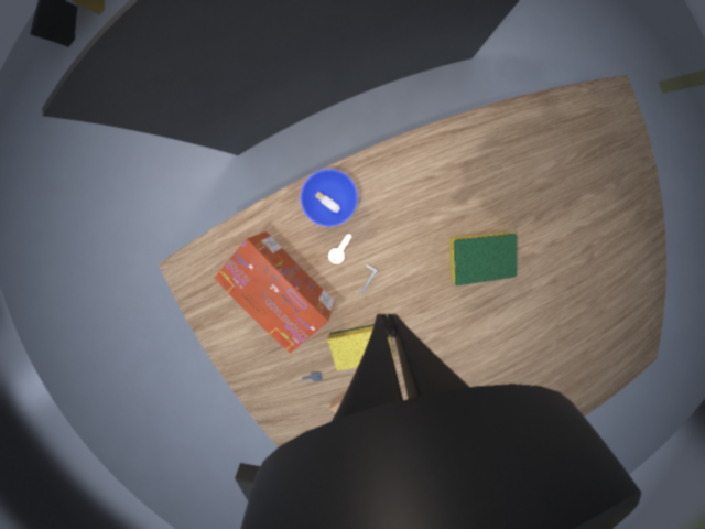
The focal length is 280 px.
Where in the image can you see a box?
(275, 291)

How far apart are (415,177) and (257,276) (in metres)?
0.261

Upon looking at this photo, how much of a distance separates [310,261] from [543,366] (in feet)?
1.651

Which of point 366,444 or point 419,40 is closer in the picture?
point 366,444

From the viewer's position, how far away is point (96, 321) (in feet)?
4.314

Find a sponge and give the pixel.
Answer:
[483,257]

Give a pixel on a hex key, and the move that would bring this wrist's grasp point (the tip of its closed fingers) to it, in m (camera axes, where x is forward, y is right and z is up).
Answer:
(369, 279), offset (0.267, 0.007, 0.006)

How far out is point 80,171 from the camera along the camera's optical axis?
1072mm

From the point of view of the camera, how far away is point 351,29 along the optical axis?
1.617 feet

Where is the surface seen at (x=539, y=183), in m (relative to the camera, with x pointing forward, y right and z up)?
(0.369, 0.305, 0.132)

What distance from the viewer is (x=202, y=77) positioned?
0.437 meters

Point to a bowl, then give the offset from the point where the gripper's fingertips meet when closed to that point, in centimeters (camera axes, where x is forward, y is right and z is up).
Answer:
(334,191), offset (23.9, -4.5, 13.4)

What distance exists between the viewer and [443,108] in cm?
95.1

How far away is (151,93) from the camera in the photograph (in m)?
0.381

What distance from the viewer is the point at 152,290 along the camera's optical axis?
1215 millimetres

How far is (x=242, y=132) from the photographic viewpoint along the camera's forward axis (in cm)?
84.1

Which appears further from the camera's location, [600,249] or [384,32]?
[384,32]

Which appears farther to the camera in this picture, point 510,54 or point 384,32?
point 510,54

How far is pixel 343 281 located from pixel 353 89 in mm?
816

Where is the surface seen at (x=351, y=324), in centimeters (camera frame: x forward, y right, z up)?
(44.2, -0.1, -9.7)

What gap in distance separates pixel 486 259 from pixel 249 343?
1.373ft
